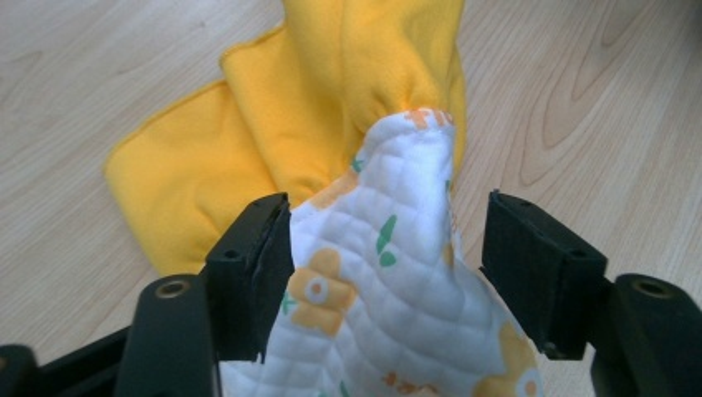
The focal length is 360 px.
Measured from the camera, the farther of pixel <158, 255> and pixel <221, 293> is pixel <158, 255>.
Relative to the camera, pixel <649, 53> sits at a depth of 0.22 meters.
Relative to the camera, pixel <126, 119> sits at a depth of 0.20 meters.
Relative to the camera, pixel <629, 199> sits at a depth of 0.18 meters.
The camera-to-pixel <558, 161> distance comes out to 0.19 meters.
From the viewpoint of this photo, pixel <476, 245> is 0.17 meters away.
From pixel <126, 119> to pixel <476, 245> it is 0.20 meters.
